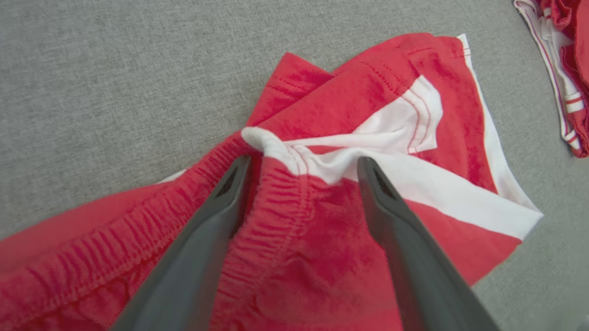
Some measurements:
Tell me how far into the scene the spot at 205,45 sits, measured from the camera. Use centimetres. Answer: Approx. 13.4 centimetres.
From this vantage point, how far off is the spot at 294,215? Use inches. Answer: Approx. 4.2 inches.
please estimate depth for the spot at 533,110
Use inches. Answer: Approx. 8.7 inches.
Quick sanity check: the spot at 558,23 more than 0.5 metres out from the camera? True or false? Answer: False.
